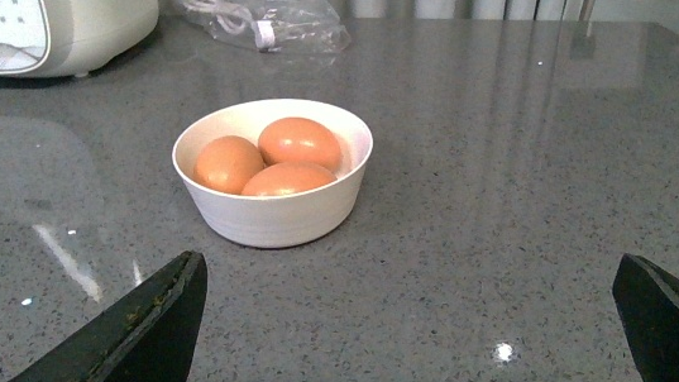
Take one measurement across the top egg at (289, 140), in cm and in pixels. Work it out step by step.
Physical span ≈ 5.3 cm
Opposite edges: (260, 137), (338, 147)
Apparent span = sqrt((338 - 260)^2 + (147 - 137)^2) = 79 px
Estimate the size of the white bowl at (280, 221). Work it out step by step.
Physical span ≈ 10.7 cm
Opposite edges: (178, 173), (363, 173)
Apparent span = 363 - 178 = 185 px
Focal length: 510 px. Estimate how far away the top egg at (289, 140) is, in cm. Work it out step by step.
Distance from the camera = focal length * physical span / apparent span = 510 * 5.3 / 79 = 34.2 cm
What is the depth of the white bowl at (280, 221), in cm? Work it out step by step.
Distance from the camera = focal length * physical span / apparent span = 510 * 10.7 / 185 = 29.5 cm
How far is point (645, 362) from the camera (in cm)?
9.0
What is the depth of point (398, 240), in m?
0.299
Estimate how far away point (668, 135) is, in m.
0.419
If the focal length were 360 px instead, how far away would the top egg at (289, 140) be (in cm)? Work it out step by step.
Distance from the camera = focal length * physical span / apparent span = 360 * 5.3 / 79 = 24.2 cm
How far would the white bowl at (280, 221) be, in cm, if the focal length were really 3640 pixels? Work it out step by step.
Distance from the camera = focal length * physical span / apparent span = 3640 * 10.7 / 185 = 210.5 cm
